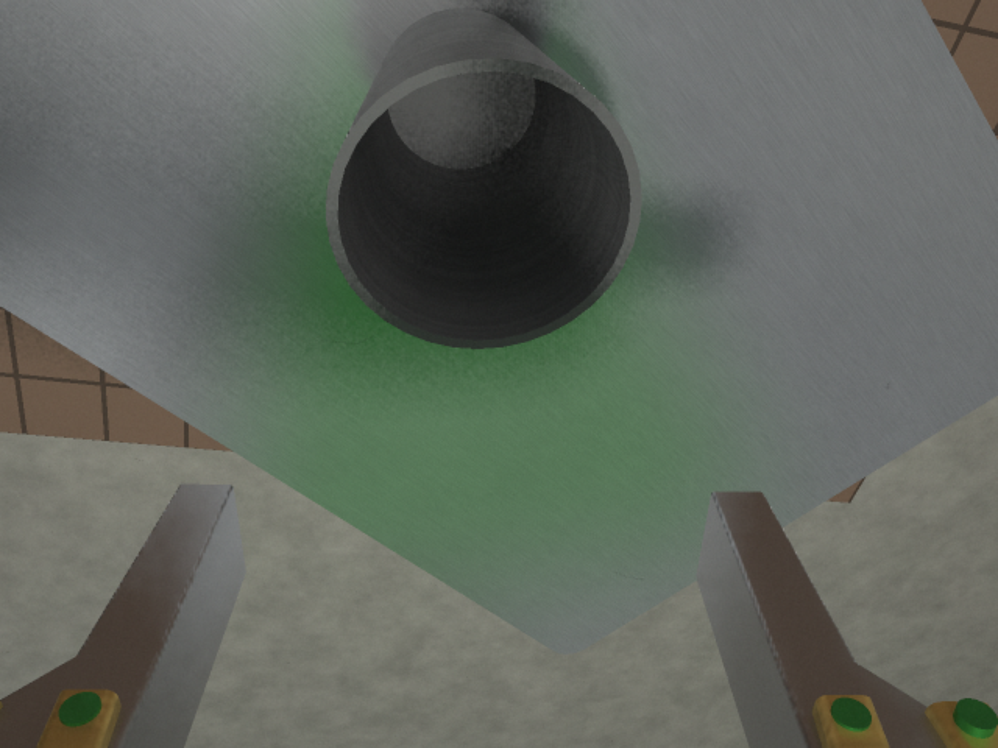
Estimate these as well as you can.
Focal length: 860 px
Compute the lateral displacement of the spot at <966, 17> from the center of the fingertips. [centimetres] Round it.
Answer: Roughly 17 centimetres to the right.
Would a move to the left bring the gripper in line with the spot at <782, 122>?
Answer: No.
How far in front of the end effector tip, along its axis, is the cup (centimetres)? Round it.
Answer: That'd be 18 centimetres.
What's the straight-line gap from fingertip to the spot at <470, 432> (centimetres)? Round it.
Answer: Around 24 centimetres, I'd say.
